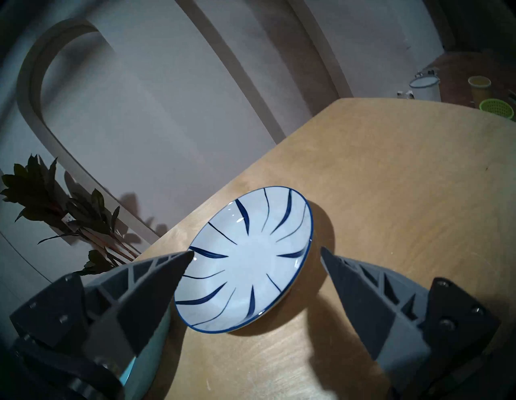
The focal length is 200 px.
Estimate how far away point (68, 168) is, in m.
1.188
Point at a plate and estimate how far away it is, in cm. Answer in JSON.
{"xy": [245, 262], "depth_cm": 25.7}
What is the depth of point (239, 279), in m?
0.239
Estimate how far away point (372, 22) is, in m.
1.318
